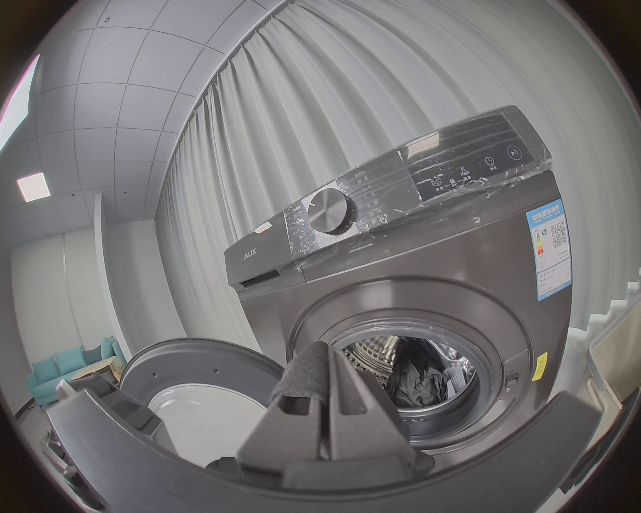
Let me know the depth of point [308, 98]. Give it in inches. No need to be exact. Leave out the unit. 29
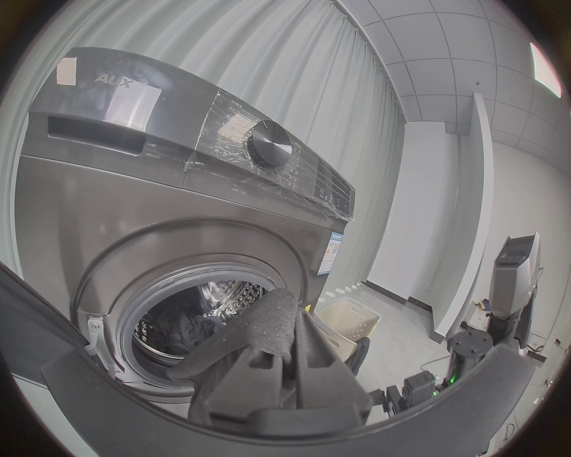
Let me know the depth of point [396, 334]. Give it in inches. No need to be exact. Leave out the unit. 41
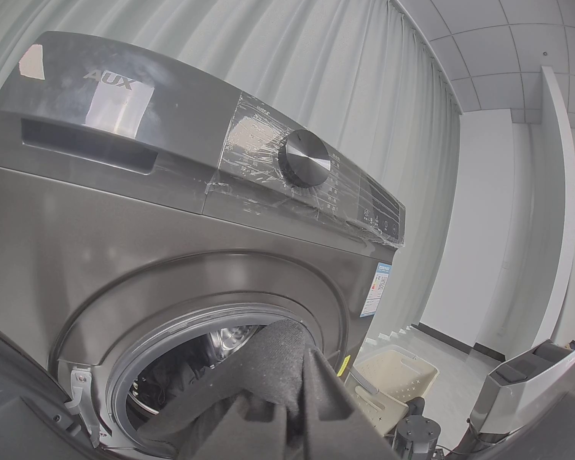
Let me know the depth of point [357, 66]. Give it in inches. No need to be exact. Leave out the unit. 35
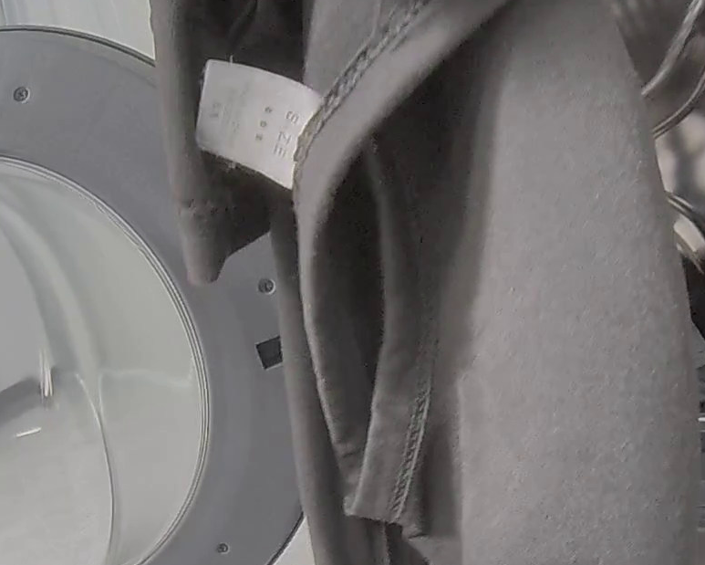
Let me know the depth of point [703, 46]. Give it in inches. No need to be exact. Leave out the unit. 14
